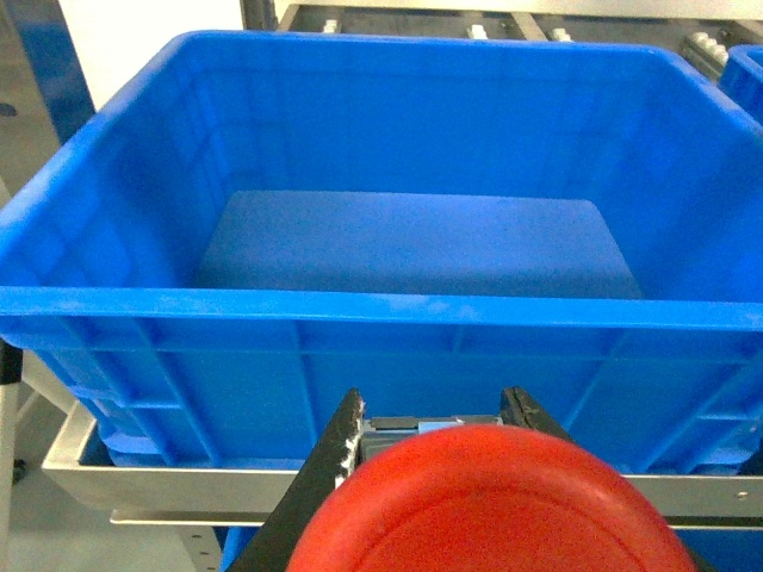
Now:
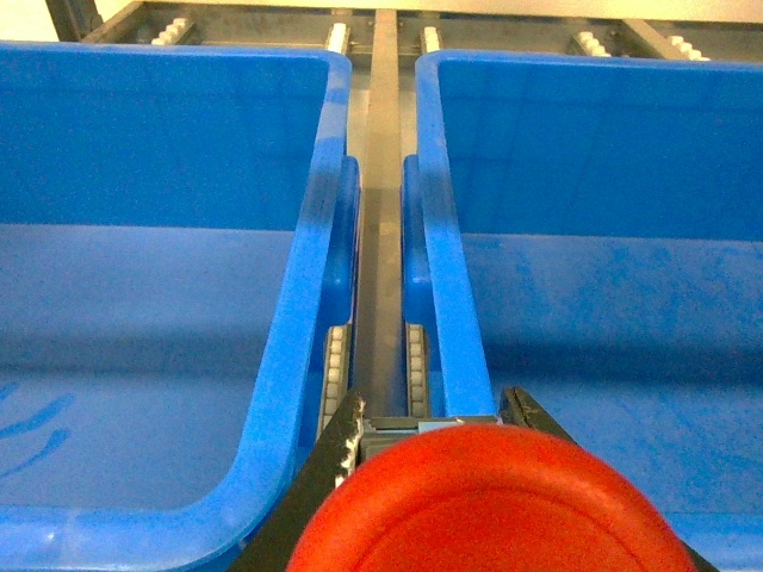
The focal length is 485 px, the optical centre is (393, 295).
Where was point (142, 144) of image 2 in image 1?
[469, 122]
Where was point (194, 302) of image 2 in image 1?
[503, 252]
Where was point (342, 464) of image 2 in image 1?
on the gripper
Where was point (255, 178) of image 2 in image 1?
[549, 151]
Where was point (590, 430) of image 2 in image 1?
out of view
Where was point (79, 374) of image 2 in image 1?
hidden
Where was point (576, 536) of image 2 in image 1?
on the gripper
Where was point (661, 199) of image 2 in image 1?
out of view
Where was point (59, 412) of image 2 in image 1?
hidden
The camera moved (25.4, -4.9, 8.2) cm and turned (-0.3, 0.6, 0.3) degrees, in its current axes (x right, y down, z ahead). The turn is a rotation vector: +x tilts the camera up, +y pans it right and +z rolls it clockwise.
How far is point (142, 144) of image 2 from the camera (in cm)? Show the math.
Same point in image 1: (469, 122)
Lens distortion: small
With the camera's turn undone = (469, 122) rotated by (0.3, -0.6, -0.3) degrees = (463, 119)
Shift in x = 463 - 142 = 321 px
Pixels from centre = 463 - 393 = 70 px
Depth = (focal length * move right - pixels from centre * move ahead) / shift = (485 * 25.4 - 70 * 8.2) / 321 = (12319 - 574) / 321 = 11745 / 321 = 36.6 cm
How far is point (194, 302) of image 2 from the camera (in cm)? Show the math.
Same point in image 1: (503, 252)
Lens distortion: small
With the camera's turn undone = (503, 252) rotated by (0.3, -0.6, -0.3) degrees = (497, 249)
Shift in x = 497 - 194 = 303 px
Pixels from centre = 497 - 393 = 104 px
Depth = (focal length * move right - pixels from centre * move ahead) / shift = (485 * 25.4 - 104 * 8.2) / 303 = (12319 - 852.8) / 303 = 11466.2 / 303 = 37.8 cm
